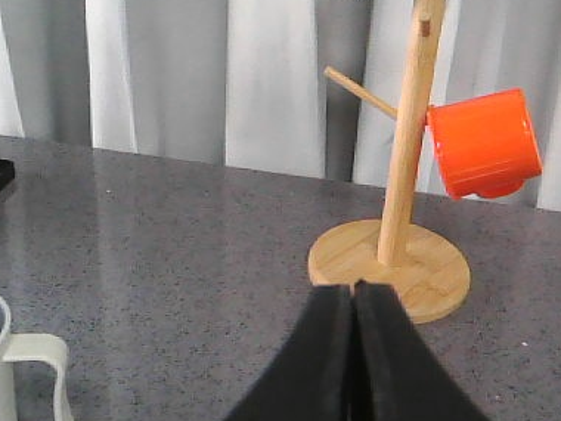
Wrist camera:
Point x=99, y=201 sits 66.4 cm from the camera.
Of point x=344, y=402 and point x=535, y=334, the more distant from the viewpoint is point x=535, y=334.
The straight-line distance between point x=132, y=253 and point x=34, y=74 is 25.6 cm.
